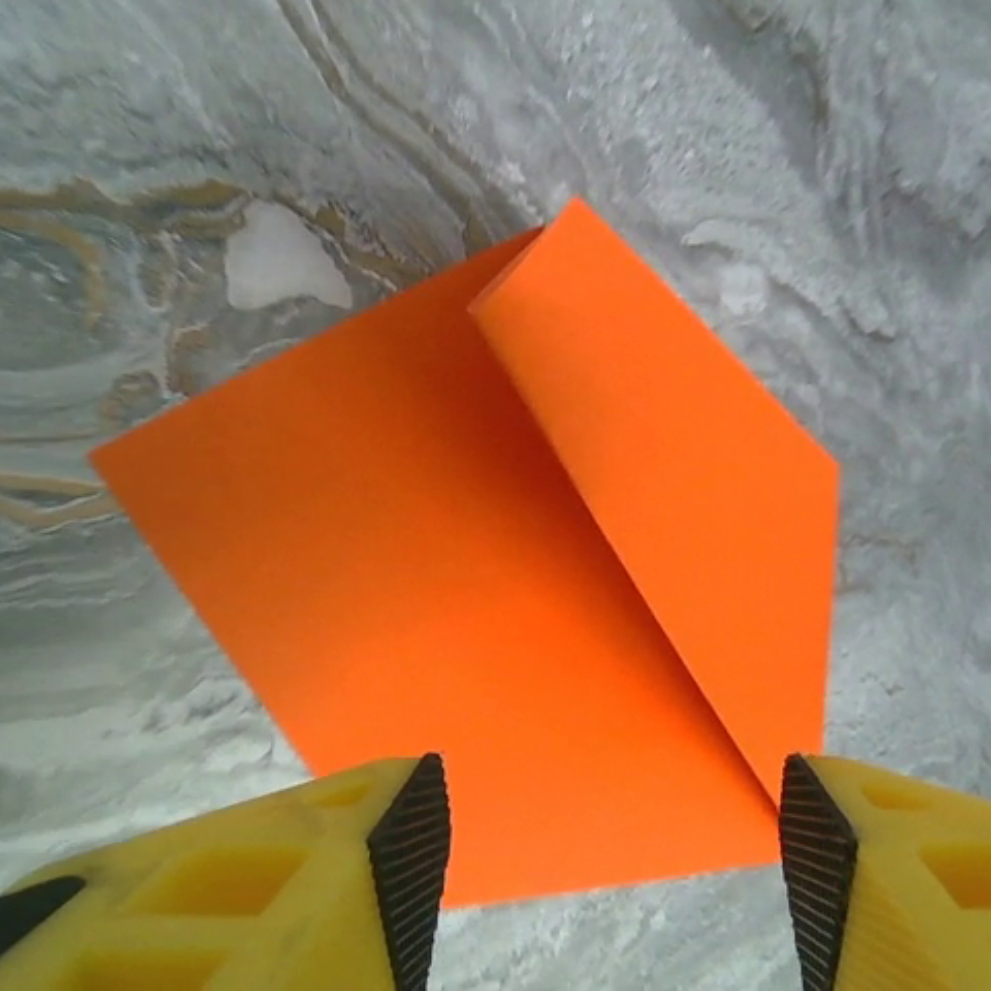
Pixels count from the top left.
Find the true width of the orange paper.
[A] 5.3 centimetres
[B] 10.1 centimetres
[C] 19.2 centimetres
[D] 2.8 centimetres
[B] 10.1 centimetres
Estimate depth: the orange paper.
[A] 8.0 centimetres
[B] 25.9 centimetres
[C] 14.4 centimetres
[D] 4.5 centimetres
[C] 14.4 centimetres
